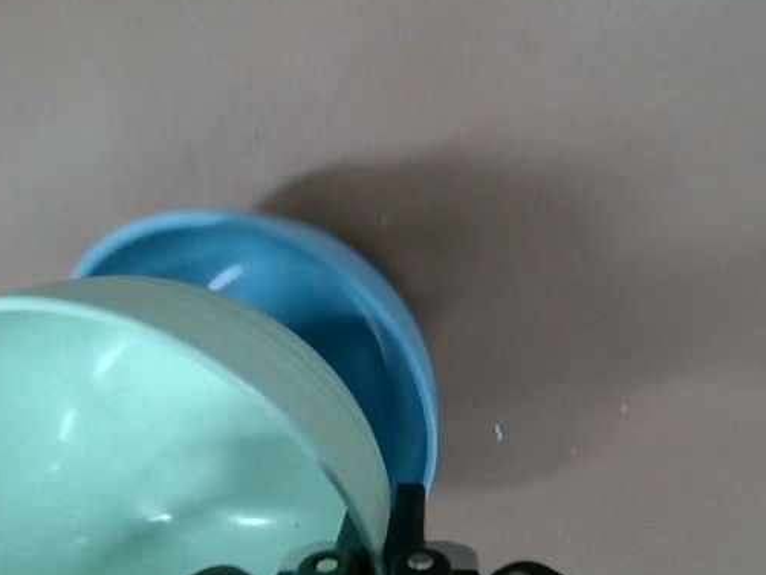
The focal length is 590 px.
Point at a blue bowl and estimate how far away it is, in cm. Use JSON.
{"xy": [323, 320], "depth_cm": 21.3}
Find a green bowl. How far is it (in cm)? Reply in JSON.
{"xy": [147, 451], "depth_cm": 17.9}
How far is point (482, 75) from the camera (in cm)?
18.7
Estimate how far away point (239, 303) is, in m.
0.135
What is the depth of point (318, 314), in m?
0.212
